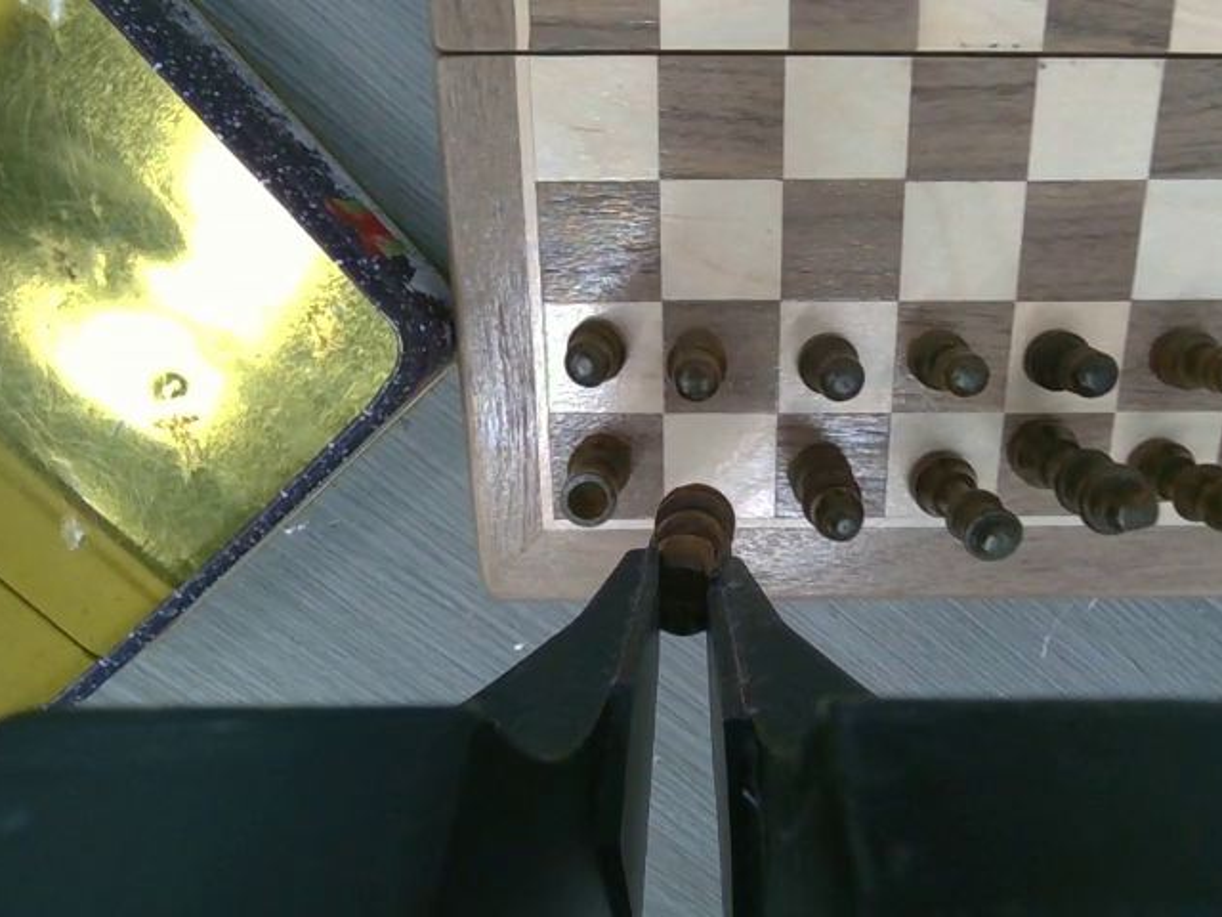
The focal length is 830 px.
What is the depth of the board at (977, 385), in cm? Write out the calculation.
Real span ≈ 14.1 cm
Endpoints: (977, 56), (977, 593)
Apparent span = 593 - 56 = 537 px
Depth = focal length × real span / apparent span = 830 × 14.1 / 537 = 21.8 cm
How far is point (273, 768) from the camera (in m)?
0.032
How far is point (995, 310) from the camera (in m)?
0.214
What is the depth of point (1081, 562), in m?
0.235
